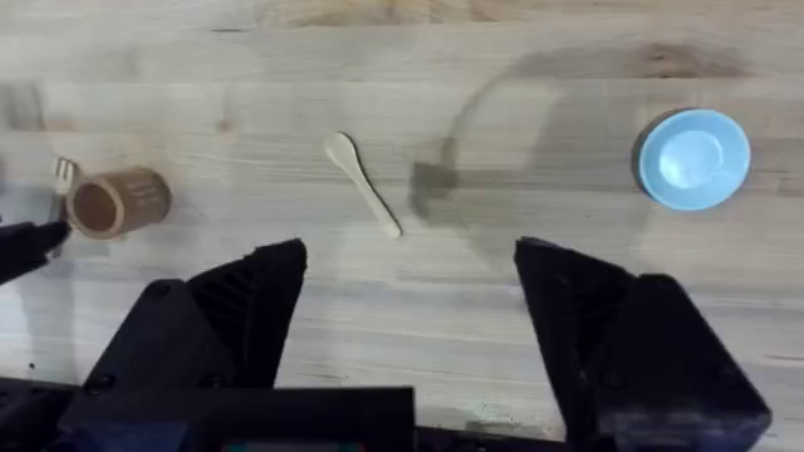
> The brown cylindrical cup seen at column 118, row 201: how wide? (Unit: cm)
Roughly 5.4 cm.
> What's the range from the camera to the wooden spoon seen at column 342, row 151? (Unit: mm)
Around 413 mm.
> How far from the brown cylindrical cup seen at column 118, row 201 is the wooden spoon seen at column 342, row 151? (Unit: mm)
Close to 200 mm.
